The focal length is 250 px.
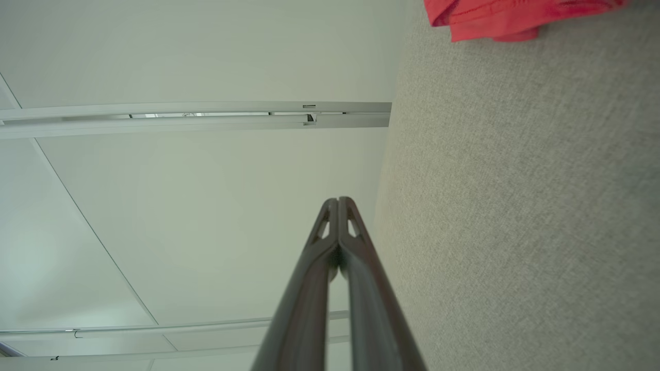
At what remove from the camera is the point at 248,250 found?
3.254 feet

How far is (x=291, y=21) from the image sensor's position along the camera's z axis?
60.1 cm

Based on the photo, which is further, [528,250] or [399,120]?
[399,120]

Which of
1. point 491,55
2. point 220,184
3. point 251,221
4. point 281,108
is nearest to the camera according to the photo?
point 491,55

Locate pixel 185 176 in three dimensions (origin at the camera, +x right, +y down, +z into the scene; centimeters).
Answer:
(-44.8, -2.1, 79.0)

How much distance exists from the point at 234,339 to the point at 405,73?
4.625 ft

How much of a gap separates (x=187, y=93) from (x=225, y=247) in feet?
1.868

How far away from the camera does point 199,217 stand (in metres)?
0.877

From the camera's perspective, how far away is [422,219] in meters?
0.272

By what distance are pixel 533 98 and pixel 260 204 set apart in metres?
0.828

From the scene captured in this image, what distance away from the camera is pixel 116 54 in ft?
1.971

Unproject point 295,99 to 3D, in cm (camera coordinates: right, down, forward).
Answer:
(-9.4, -23.4, 70.6)

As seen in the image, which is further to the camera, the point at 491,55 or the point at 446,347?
the point at 446,347

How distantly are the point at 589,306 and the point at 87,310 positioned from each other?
63.18 inches

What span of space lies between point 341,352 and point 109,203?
110.2 cm

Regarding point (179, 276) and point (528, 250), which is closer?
point (528, 250)

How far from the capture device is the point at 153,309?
43.77 inches

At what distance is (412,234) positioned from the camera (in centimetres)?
29.7

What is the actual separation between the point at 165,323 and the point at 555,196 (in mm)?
1519

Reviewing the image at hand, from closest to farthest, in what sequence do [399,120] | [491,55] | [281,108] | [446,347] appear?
[491,55]
[446,347]
[399,120]
[281,108]

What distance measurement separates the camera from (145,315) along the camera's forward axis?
111.4 cm

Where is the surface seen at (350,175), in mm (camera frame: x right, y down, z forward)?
(73, -26, 847)

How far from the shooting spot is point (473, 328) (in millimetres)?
195
